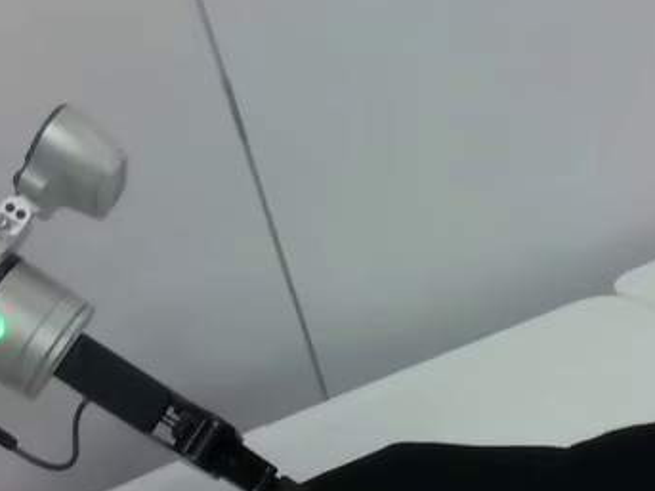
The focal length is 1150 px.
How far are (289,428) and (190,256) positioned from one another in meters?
0.138

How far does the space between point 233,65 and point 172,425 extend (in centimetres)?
30.4

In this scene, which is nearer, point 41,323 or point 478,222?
point 41,323

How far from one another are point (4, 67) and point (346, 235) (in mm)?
254

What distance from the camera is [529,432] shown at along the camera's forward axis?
0.646m

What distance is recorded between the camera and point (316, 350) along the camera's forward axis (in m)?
0.835

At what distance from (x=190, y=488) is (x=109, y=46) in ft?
0.931

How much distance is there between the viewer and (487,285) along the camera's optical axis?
85.4cm

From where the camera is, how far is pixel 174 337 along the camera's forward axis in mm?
806

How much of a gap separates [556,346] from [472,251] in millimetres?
122

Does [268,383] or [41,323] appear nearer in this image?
[41,323]

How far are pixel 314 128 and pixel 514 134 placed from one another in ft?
0.485

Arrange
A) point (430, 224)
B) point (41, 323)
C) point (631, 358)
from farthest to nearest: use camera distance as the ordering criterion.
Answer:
point (430, 224), point (631, 358), point (41, 323)

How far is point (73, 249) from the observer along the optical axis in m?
0.773

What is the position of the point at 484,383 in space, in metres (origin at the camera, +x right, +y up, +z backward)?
(0.099, -0.087, -0.728)

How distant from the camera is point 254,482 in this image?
58.5cm

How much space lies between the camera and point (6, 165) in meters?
0.748

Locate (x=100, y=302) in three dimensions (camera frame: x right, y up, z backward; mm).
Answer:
(-154, -39, -787)

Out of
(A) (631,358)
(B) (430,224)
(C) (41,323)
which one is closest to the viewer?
(C) (41,323)

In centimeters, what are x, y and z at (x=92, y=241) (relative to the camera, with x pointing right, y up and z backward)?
(-15.7, 0.2, -77.4)

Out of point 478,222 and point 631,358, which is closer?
point 631,358

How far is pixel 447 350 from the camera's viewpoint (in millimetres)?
858

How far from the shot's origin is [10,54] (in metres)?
0.731
